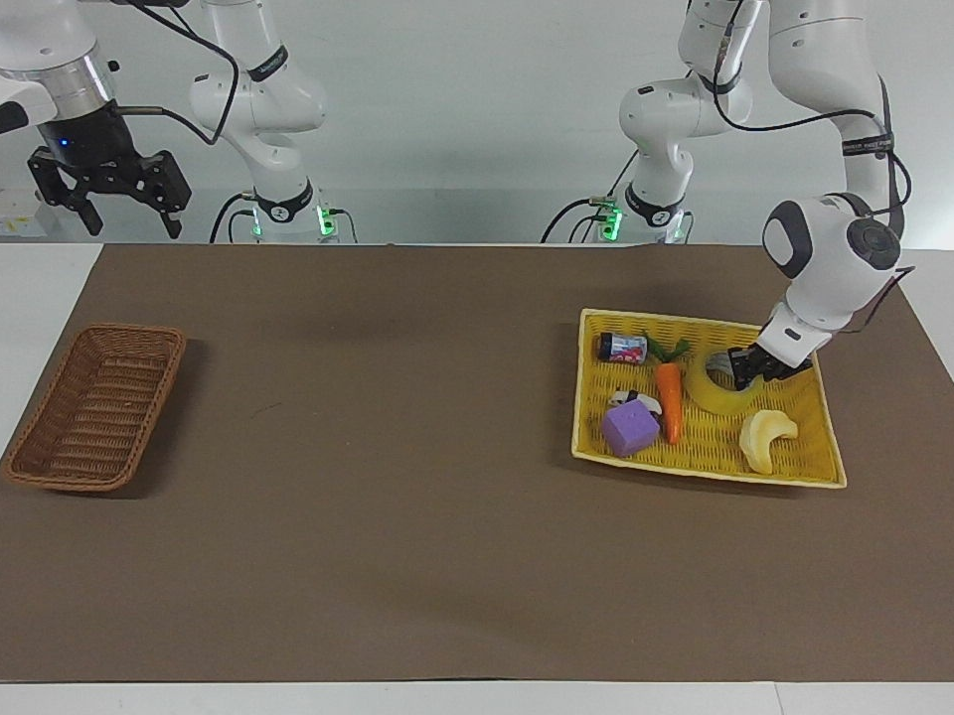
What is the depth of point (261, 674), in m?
0.78
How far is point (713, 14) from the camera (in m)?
0.97
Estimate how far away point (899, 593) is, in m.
0.85
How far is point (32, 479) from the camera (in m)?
0.88
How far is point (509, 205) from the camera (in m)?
1.96
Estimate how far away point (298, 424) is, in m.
1.00
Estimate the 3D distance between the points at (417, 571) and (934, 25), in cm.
182.0
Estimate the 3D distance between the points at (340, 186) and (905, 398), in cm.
154.3
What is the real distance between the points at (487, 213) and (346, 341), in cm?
105.6
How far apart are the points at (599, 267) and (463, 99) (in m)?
0.75
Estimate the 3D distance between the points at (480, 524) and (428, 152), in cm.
125.1
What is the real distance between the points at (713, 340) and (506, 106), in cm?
97.3
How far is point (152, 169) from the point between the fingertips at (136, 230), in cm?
11.1
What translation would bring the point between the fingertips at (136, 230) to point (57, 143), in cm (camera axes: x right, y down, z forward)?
-0.5, -5.4, -13.3
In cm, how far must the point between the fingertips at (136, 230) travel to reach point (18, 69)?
21.8
